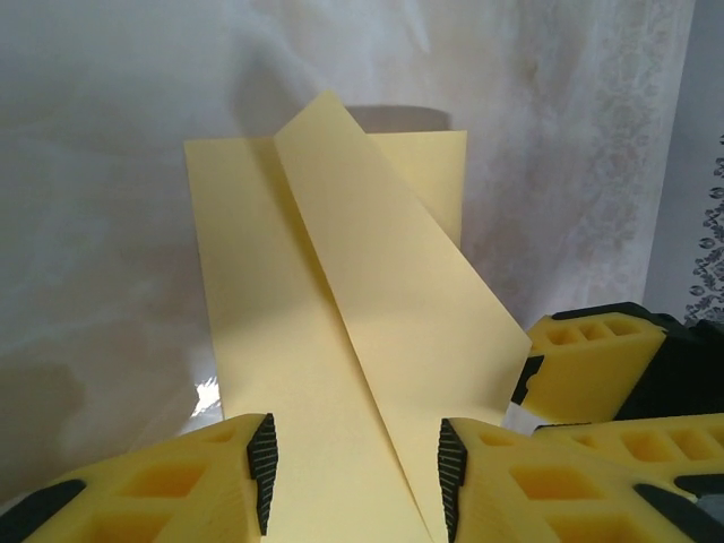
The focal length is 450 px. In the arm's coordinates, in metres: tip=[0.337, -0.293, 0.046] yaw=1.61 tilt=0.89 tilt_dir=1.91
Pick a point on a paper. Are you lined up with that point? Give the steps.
Paper: at (339, 338)
Where the gripper would land, going straight down: (267, 393)
Gap right in the image ≈ 0.026 m
Gap up in the image ≈ 0.008 m
Image right, in the arm's axes = (cos(yaw), sin(yaw)) = (cos(1.61), sin(1.61)) = (-0.039, 0.999)
Image up, in the arm's axes = (-sin(yaw), cos(yaw)) = (-0.999, -0.039)
Move = gap right · image right + gap up · image up = 0.026 · (-0.039, 0.999) + 0.008 · (-0.999, -0.039) = (-0.009, 0.026) m
Goal = tip + move = (0.337, -0.293) + (-0.009, 0.026) = (0.328, -0.267) m
Distance to move = √((-0.009)² + 0.026²) = 0.028 m
Lined up (within 0.02 m)? 0.028 ≥ 0.02, so no
